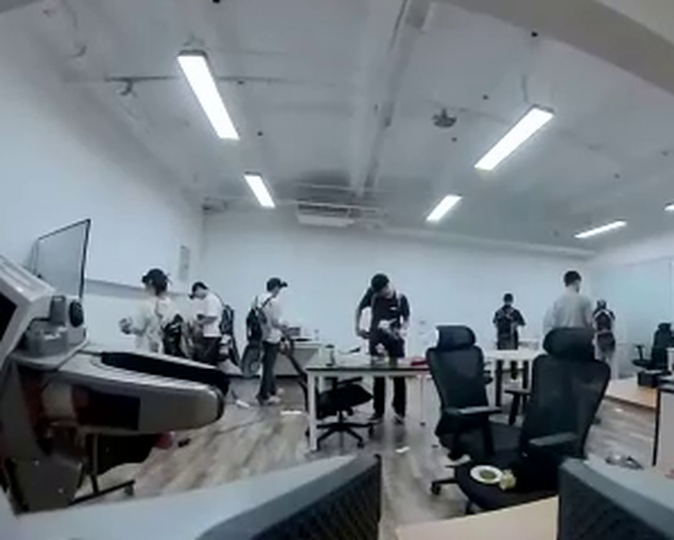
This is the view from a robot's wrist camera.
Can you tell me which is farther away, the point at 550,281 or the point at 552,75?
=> The point at 550,281.
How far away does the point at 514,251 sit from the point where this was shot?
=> 5.62 m.
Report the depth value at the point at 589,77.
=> 2.55 m.
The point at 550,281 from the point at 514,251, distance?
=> 0.94 m.
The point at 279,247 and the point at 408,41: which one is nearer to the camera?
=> The point at 408,41.
